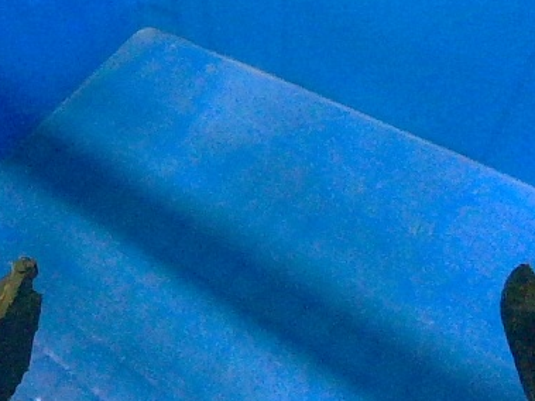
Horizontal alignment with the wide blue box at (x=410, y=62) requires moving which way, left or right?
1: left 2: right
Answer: 2
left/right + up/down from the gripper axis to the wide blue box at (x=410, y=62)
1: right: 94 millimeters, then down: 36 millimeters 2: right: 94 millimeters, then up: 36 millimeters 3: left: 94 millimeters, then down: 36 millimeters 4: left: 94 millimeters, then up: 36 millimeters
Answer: 1
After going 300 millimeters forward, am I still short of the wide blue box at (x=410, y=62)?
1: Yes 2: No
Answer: 2
